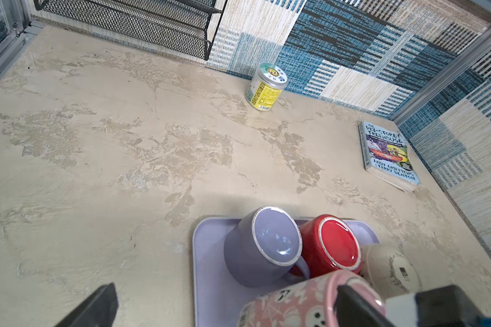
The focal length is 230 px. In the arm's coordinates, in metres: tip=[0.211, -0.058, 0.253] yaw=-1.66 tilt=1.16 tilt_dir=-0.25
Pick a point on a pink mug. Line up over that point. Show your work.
Pink mug: at (287, 319)
Spot straight below the gripper: (154, 318)
Error right in the picture ~ 0.087 m
Error up in the picture ~ -0.007 m
Picture right, in the arm's axes = (cos(yaw), sin(yaw)) = (cos(-1.66), sin(-1.66)) = (-0.089, -0.996)
Picture up, in the arm's axes = (-sin(yaw), cos(yaw)) = (0.996, -0.089)
Move = error right * picture right + error up * picture up = 0.087 * (-0.089, -0.996) + (-0.007) * (0.996, -0.089) = (-0.015, -0.086) m
Goal = tip + move = (0.211, -0.058) + (-0.015, -0.086) = (0.196, -0.144) m
Distance to move = sqrt((-0.015)**2 + (-0.086)**2) = 0.087 m
Already lined up (within 0.02 m)? 0.087 >= 0.02, so no
